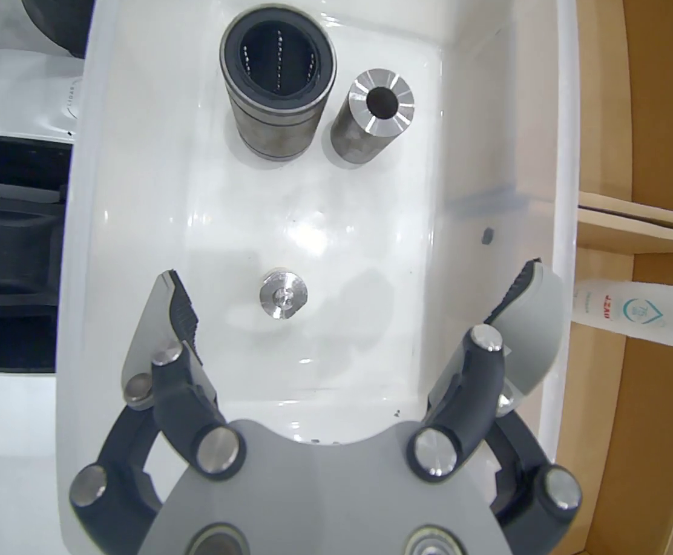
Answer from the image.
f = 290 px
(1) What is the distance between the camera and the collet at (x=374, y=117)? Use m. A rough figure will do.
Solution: Approx. 0.15 meters
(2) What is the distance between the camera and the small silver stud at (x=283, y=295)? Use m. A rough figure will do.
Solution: Approx. 0.19 meters
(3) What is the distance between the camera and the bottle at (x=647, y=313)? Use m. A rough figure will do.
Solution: Approx. 0.18 meters
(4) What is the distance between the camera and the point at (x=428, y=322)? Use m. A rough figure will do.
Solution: Approx. 0.22 meters
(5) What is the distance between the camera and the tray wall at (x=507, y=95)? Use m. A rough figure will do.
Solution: Approx. 0.15 meters
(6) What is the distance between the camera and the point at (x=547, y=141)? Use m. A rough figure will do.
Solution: Approx. 0.13 meters
